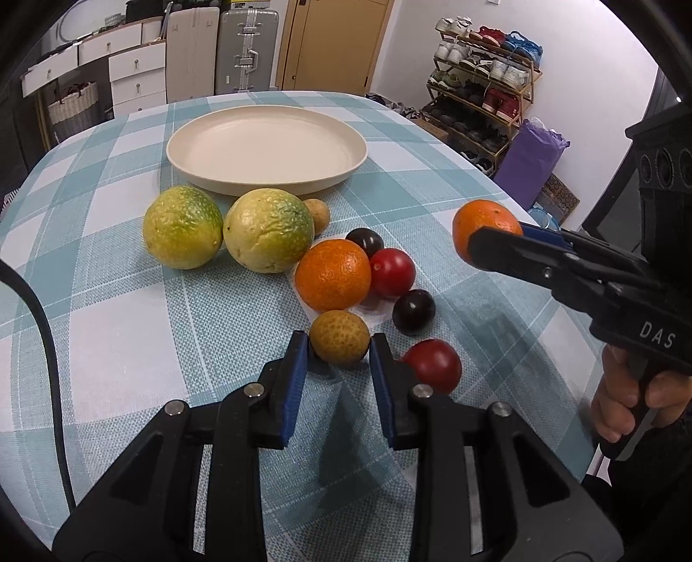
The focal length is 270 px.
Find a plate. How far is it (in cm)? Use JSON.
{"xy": [234, 151], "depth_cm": 27.9}
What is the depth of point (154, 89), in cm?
109.2
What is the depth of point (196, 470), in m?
0.054
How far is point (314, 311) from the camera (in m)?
0.173
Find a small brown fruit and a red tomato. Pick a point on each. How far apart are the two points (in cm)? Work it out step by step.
Small brown fruit: at (340, 338), depth ≈ 12.2 cm
Red tomato: at (392, 268), depth ≈ 16.9 cm
Gap across the image ≈ 4.8 cm
Depth gap = 16.9 − 12.2 = 4.7 cm
Straight-line distance = √(gap across the image² + depth gap²) = √(4.8² + 4.7²) = 6.7 cm
